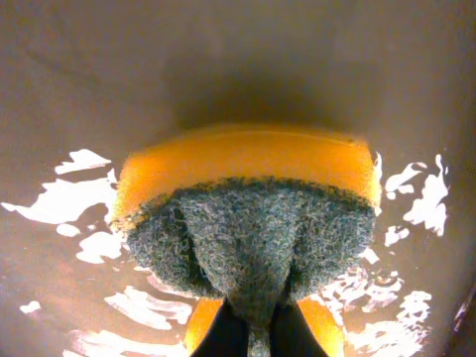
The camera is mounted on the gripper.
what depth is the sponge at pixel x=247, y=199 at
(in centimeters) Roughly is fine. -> 6 cm
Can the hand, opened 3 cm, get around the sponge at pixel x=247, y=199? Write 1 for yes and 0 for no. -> 0
